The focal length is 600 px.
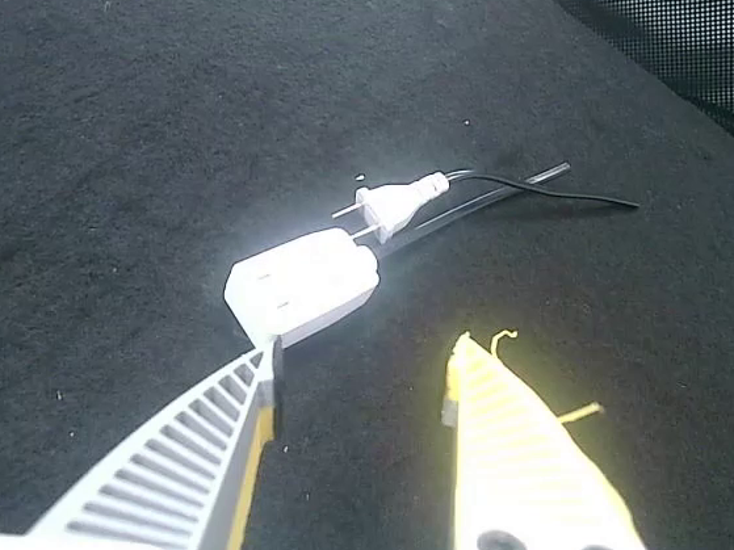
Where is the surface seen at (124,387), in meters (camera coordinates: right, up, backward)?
(-0.077, -0.036, -0.188)

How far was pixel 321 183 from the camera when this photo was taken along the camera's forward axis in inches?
10.38

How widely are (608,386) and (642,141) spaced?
0.183 metres

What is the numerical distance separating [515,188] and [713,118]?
218mm

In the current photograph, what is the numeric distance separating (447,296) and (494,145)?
108 millimetres

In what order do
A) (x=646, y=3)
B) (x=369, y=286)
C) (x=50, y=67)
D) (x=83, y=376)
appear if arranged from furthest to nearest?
(x=646, y=3) → (x=50, y=67) → (x=369, y=286) → (x=83, y=376)

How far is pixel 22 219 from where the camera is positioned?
20.7cm

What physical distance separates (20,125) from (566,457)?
23.0 cm

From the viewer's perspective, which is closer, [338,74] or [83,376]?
[83,376]

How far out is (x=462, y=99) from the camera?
0.333 meters

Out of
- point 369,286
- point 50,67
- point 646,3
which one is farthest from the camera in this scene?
point 646,3

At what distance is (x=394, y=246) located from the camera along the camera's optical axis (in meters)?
0.254

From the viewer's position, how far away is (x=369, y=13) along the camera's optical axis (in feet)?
1.142

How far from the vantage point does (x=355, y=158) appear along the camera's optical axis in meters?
0.279

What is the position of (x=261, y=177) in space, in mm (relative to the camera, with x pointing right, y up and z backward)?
(-45, 42, -254)

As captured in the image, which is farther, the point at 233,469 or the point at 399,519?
the point at 399,519

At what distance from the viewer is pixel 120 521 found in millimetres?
79

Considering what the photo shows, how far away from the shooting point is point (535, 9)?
0.417m

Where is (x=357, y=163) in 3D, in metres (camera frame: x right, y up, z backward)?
(-0.004, 0.052, -0.278)

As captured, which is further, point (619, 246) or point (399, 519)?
point (619, 246)

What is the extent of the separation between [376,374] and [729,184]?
28.2cm

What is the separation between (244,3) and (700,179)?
283mm

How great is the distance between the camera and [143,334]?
0.654 feet
